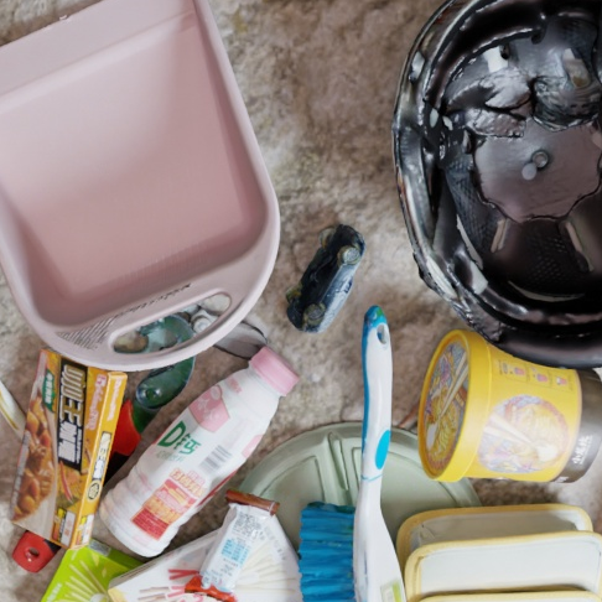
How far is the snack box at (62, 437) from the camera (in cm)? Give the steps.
Edge pixels: (86, 365), (44, 539)
True size ≈ 14.9 cm
Size in pixels = √((86 − 44)² + (539 − 365)²) = 179 px
Focal length ≈ 1140 px
Depth = focal length × true size / size in pixels = 1140 × 14.9 / 179 = 94.9 cm
